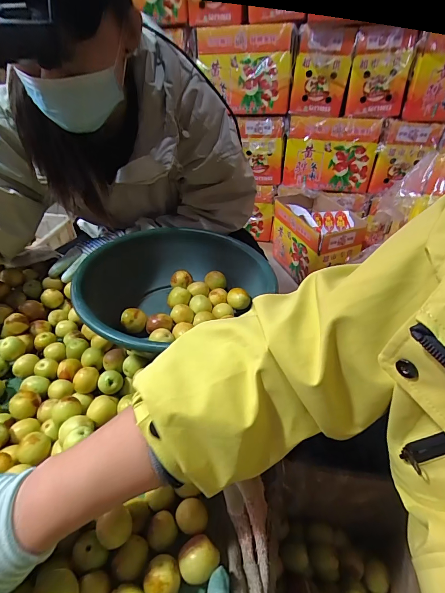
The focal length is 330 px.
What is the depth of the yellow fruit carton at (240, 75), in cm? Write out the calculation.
Edges: (197, 57), (293, 57)
Actual span ≈ 33.1 cm
Span in pixels = 293 − 197 = 96 px
Depth = focal length × actual span / span in pixels = 330 × 33.1 / 96 = 113.8 cm
